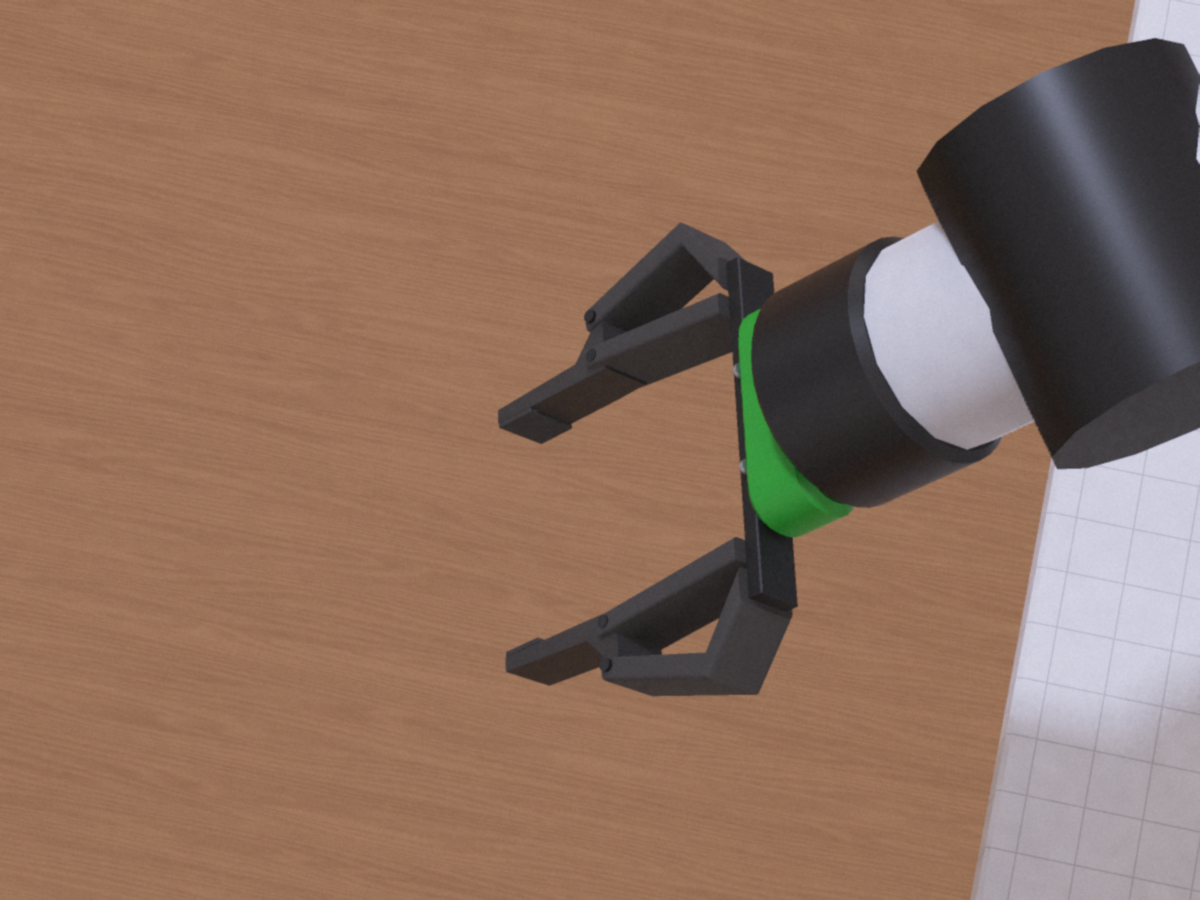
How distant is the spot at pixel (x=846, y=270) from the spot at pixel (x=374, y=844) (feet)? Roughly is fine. Somewhere around 3 feet.
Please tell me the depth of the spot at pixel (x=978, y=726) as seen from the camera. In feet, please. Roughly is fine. Somewhere near 7 feet.
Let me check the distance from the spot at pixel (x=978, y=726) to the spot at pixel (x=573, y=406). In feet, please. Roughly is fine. About 3 feet, straight-line.
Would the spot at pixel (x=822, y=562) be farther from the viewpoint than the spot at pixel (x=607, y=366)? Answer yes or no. yes
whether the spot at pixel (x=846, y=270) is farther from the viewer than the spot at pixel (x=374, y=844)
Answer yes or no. no
